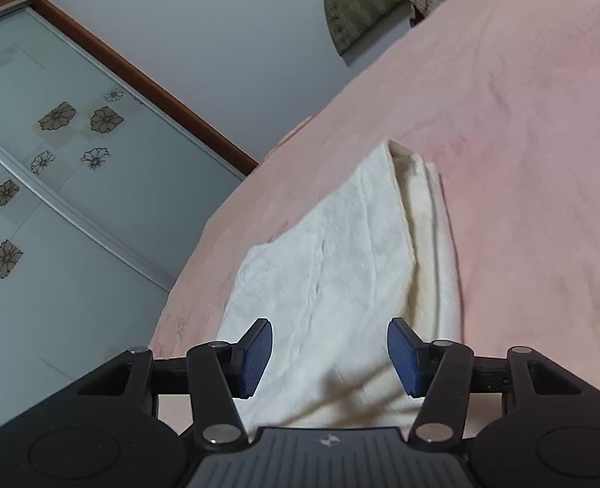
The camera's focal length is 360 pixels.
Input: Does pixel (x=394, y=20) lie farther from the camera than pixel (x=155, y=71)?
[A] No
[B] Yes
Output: A
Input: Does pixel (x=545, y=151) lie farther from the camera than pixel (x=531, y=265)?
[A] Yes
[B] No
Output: A
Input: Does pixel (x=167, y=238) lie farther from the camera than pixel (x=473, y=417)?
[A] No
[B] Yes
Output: B
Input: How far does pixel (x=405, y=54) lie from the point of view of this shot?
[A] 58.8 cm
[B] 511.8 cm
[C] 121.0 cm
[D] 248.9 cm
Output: A
